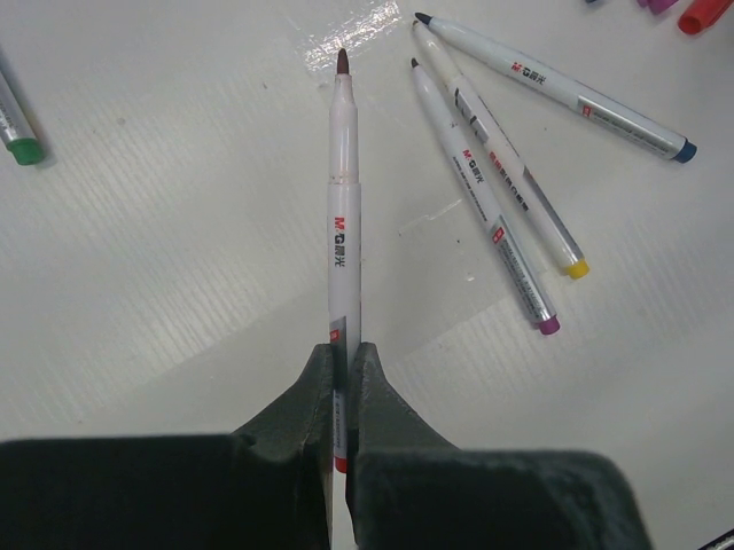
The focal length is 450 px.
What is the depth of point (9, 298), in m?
0.186
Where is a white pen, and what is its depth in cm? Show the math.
Position in the image: (539, 308)
Edges: (411, 61), (552, 333)
Span in the image = sqrt((552 - 411)^2 + (333 - 61)^2) = 306 px
Physical span: about 13.1 cm
Depth = focal length * physical span / span in the image = 450 * 13.1 / 306 = 19.3 cm
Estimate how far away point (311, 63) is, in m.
0.185
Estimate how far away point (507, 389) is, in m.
0.206
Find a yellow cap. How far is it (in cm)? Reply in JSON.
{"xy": [579, 268], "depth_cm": 19.4}
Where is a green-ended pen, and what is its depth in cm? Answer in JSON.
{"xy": [16, 132], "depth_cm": 17.2}
